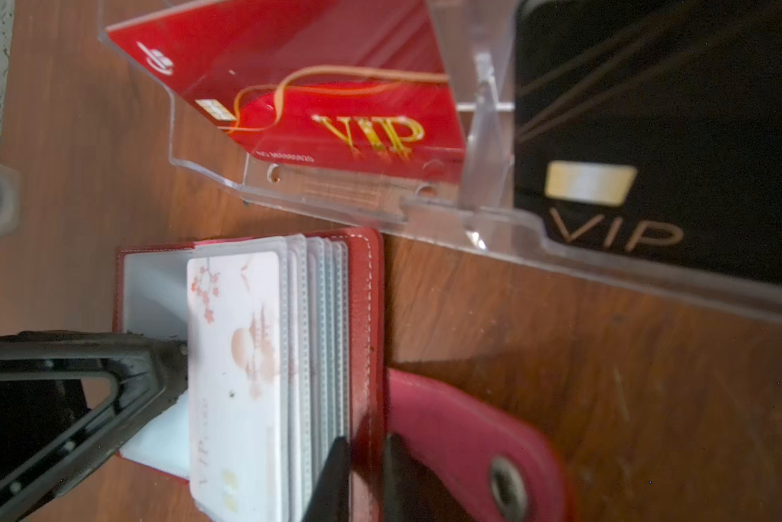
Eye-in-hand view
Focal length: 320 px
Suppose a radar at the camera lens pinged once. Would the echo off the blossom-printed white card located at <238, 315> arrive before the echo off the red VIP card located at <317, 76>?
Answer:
no
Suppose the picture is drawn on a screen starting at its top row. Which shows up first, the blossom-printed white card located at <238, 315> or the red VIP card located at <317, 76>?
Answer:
the red VIP card
